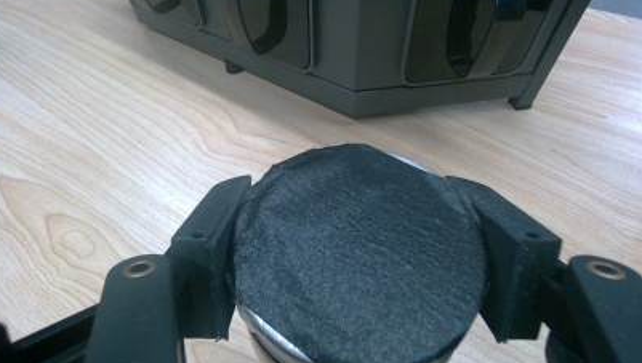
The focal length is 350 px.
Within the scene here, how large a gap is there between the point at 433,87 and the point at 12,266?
0.300 meters

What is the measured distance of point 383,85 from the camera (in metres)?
0.255

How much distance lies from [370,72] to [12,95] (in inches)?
12.59

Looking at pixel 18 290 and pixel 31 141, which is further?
pixel 31 141

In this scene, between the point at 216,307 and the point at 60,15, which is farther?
the point at 60,15

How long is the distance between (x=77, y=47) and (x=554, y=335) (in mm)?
455

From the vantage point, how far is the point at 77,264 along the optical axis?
0.208 m

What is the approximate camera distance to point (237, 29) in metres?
0.243

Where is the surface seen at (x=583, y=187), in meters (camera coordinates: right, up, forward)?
(0.183, -0.004, 0.243)

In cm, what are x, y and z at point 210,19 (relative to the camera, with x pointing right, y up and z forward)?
(-9.7, 14.2, 30.1)

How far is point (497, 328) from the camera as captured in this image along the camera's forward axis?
77 millimetres

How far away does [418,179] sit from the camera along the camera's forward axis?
0.080 metres

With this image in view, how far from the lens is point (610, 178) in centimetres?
24.8

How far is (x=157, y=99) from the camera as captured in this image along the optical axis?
306mm

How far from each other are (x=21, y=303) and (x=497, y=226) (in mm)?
243

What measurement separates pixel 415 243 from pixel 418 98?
0.221 metres

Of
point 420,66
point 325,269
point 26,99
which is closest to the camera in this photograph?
point 325,269

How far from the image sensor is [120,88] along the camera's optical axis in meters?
0.316

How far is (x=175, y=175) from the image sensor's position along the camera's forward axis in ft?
0.825

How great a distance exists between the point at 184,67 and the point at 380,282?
33.5 centimetres

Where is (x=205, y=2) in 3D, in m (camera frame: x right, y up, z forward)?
(-0.097, 0.151, 0.290)

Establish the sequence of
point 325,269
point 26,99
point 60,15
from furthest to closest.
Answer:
point 60,15 → point 26,99 → point 325,269

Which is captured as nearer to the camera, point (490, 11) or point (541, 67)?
point (490, 11)
